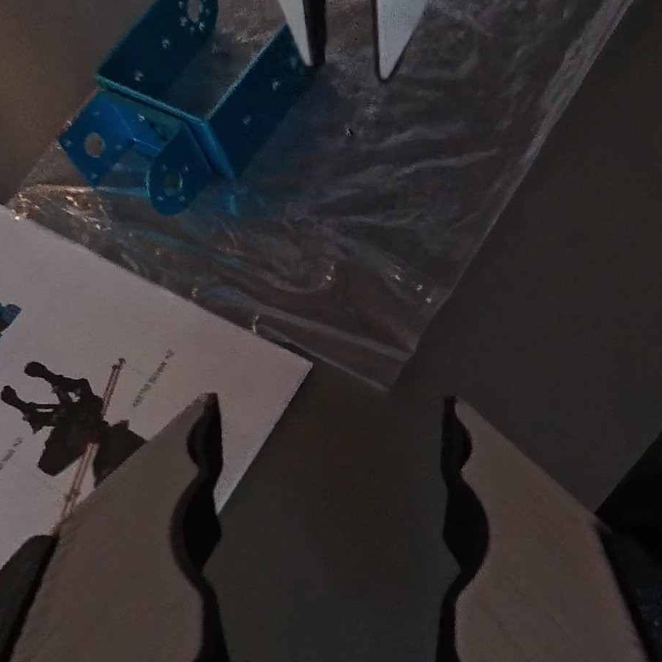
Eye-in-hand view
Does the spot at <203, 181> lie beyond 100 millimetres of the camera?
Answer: yes
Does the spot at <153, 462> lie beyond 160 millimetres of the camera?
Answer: no
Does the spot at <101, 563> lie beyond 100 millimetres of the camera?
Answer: no
